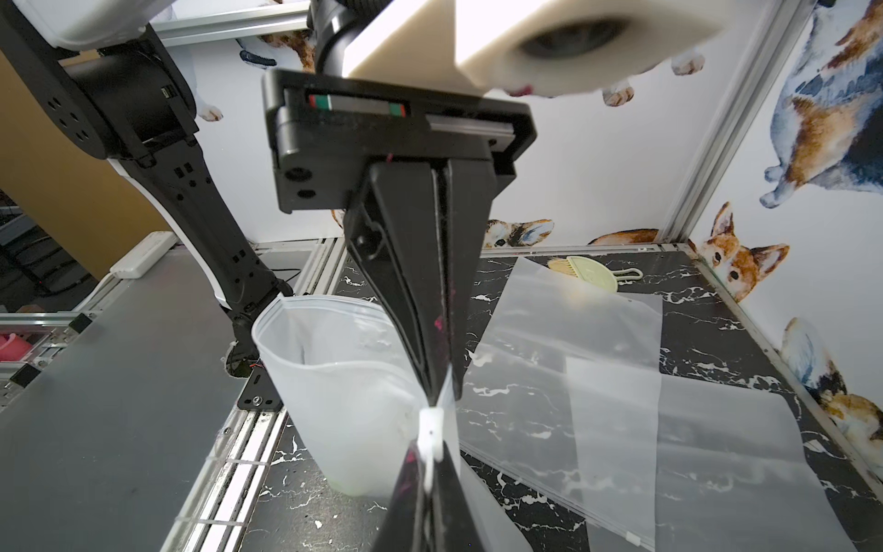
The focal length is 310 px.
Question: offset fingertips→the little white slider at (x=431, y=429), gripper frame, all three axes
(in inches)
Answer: 0.0 inches to the right, 0.4 inches up, 0.0 inches forward

